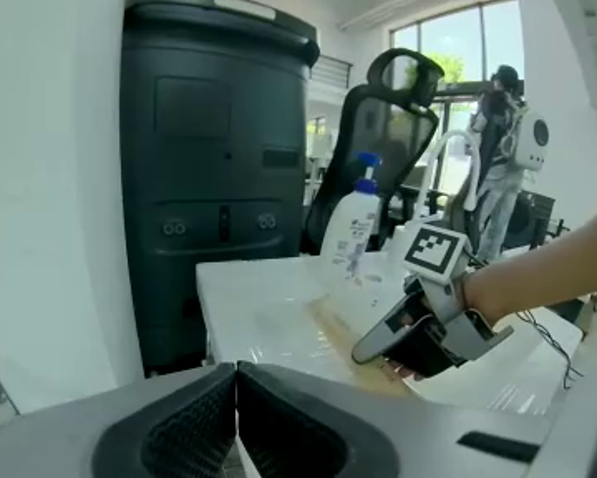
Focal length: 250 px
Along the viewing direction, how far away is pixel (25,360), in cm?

Maybe 16 cm.

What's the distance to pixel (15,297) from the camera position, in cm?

Approximately 14 cm.

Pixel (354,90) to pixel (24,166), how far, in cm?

About 82 cm.

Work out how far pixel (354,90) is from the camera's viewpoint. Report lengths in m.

Roughly 0.72 m from the viewpoint.

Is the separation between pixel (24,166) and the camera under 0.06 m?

No.

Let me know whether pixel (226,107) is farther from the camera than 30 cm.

Yes.

